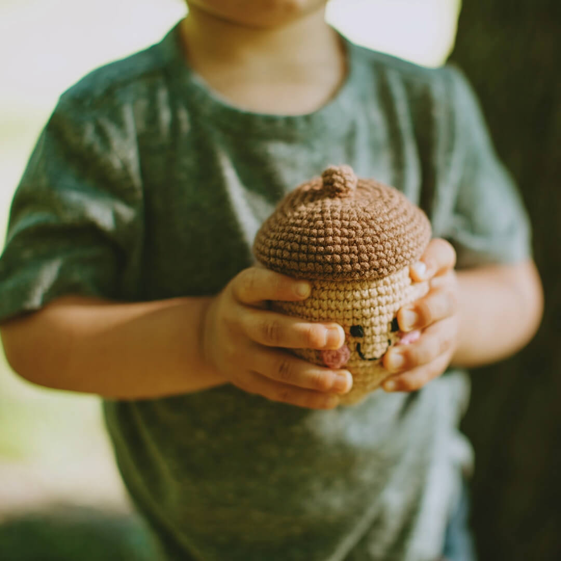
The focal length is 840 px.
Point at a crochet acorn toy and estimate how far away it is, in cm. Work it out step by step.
Pixel: (348, 266)
Endpoints: (329, 167), (371, 389)
Span in the image = √((371 - 329)² + (389 - 167)²) = 226 px
True span ≈ 10.5 cm
Depth = focal length · true span / span in the image = 840 · 10.5 / 226 = 39.0 cm
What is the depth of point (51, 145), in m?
0.470
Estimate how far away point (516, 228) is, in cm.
55.0
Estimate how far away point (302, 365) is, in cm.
40.2
